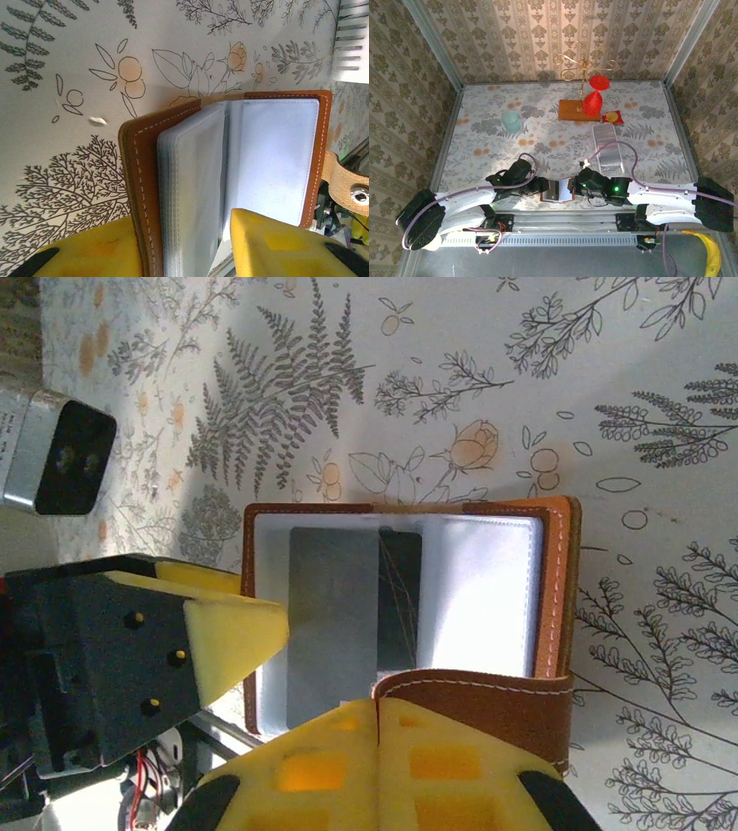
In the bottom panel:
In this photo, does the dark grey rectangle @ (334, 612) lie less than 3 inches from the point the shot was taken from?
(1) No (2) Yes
1
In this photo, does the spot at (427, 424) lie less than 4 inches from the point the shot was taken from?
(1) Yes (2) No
2
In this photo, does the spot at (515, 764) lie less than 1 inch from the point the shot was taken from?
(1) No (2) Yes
1
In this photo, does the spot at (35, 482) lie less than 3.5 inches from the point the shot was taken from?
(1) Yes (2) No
2
